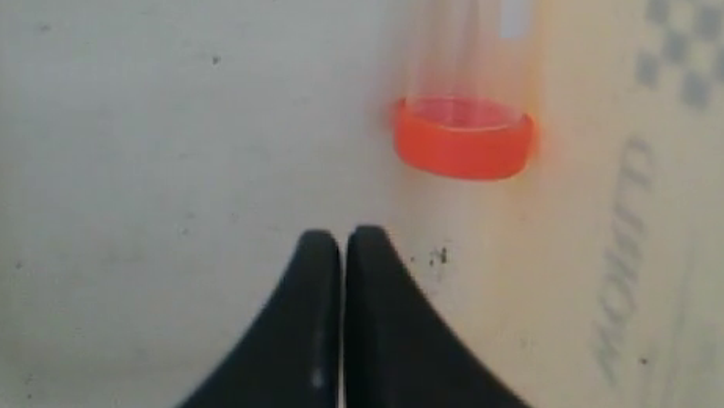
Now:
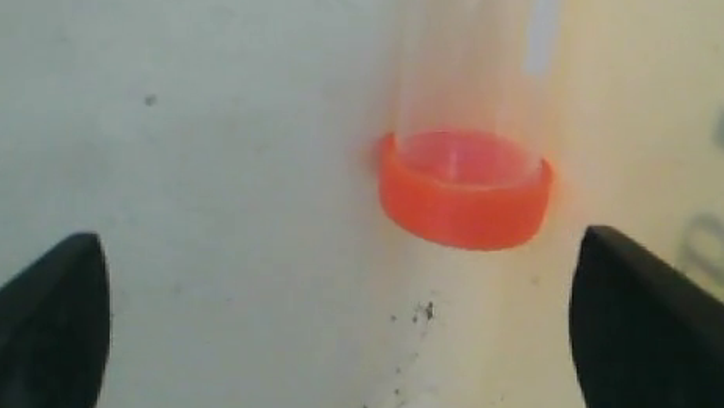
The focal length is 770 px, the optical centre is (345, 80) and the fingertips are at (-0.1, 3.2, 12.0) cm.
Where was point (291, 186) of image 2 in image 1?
[323, 136]
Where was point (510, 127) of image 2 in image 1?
[495, 83]
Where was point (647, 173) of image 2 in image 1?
[597, 111]
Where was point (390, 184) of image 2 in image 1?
[402, 132]
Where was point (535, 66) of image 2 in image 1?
[514, 36]
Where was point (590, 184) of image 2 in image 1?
[559, 127]
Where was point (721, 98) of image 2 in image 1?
[638, 45]
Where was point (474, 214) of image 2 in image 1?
[470, 149]
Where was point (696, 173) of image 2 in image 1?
[627, 105]
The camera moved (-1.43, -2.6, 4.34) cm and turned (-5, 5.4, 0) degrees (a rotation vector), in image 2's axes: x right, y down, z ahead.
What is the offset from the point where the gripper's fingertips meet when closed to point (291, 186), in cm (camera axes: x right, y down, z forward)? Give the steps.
Same point in image 1: (323, 136)
Lens distortion: small
Without the rotation = (323, 136) rotated by (5, -5.4, 0) degrees = (250, 69)
Shift in y = 69 - 186 = -117 px
Pixels from centre = 69 - 80 = -11 px
Depth = (focal length * move down - pixels from centre * move ahead) / shift = (770 * (-2.6) - (-11) * 4.34) / (-117) = (-2002 - (-47.74)) / (-117) = -1954.26 / (-117) = 16.7 cm
Right of the camera = (x - centre x) * depth / focal length = (291 - 345) * 16.7 / 770 = -1.2 cm
Down from the camera = (y - centre y) * depth / focal length = (186 - 80) * 16.7 / 770 = 2.3 cm
Offset = (right, down, depth) - fingertips = (-1.2, 2.3, 16.7) - (-0.1, 3.2, 12.0) = (-1.1, -0.9, 4.7) cm
Is that point where the fingertips would close? no
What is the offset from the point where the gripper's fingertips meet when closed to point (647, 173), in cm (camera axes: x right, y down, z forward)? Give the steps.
Same point in image 1: (597, 111)
Lens distortion: small
Without the rotation = (597, 111) rotated by (5, -5.4, 0) degrees = (519, 44)
Shift in y = 44 - 173 = -129 px
Pixels from centre = 44 - 80 = -36 px
Depth = (focal length * move down - pixels from centre * move ahead) / shift = (770 * (-2.6) - (-36) * 4.34) / (-129) = (-2002 - (-156.24)) / (-129) = -1845.76 / (-129) = 14.3 cm
Right of the camera = (x - centre x) * depth / focal length = (647 - 345) * 14.3 / 770 = 5.6 cm
Down from the camera = (y - centre y) * depth / focal length = (173 - 80) * 14.3 / 770 = 1.7 cm
Offset = (right, down, depth) - fingertips = (5.6, 1.7, 14.3) - (-0.1, 3.2, 12.0) = (5.7, -1.5, 2.3) cm
Is that point where the fingertips would close? no
